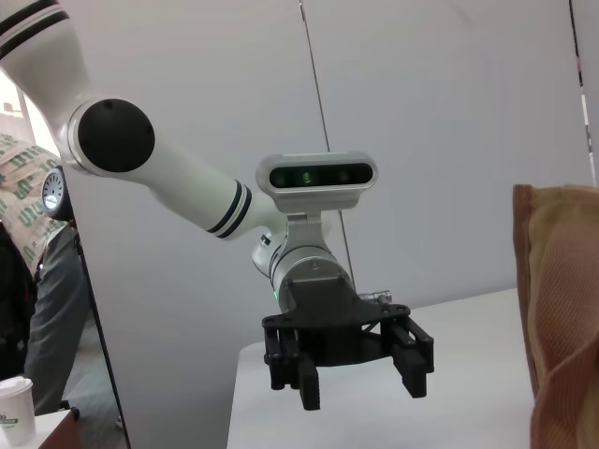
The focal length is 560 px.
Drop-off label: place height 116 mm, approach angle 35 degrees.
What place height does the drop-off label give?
The label gives a place height of 116 mm.
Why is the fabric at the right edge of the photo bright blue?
The fabric at the right edge isn't bright blue; it is brown.
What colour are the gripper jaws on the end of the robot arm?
Black.
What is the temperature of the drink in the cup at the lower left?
Can't tell from the photo.
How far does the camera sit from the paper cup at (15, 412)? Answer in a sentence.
From the viewpoint of this photo, the paper cup at (15, 412) is 1.132 m away.
